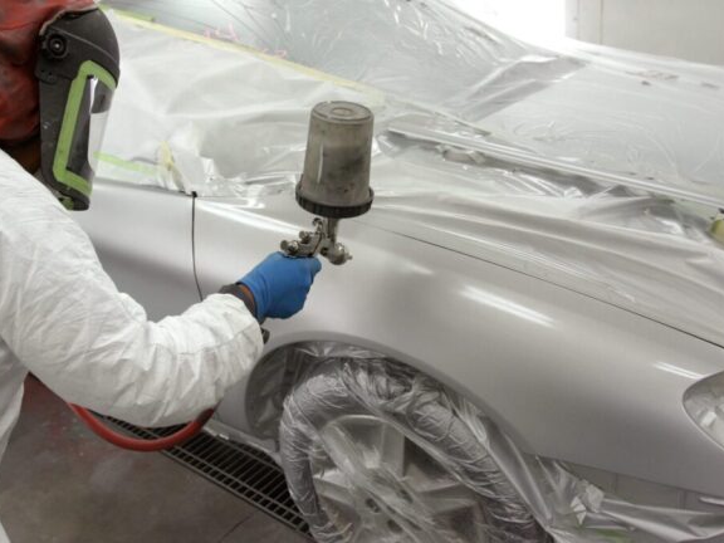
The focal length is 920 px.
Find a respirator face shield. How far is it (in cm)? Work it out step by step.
Location: (74, 101)
Endpoints: (67, 206), (82, 13)
Size in the image = √((82 − 67)² + (206 − 13)²) = 194 px
Actual size ≈ 28.1 cm
Distance = focal length × actual size / size in the image = 920 × 28.1 / 194 = 133.3 cm
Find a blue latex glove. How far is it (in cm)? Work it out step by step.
Location: (280, 284)
Endpoints: (254, 304), (317, 259)
Size in the image = √((317 − 254)² + (304 − 259)²) = 77 px
Actual size ≈ 12.1 cm
Distance = focal length × actual size / size in the image = 920 × 12.1 / 77 = 144.6 cm
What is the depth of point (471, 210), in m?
1.56
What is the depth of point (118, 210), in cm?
185.1
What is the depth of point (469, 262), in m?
1.49
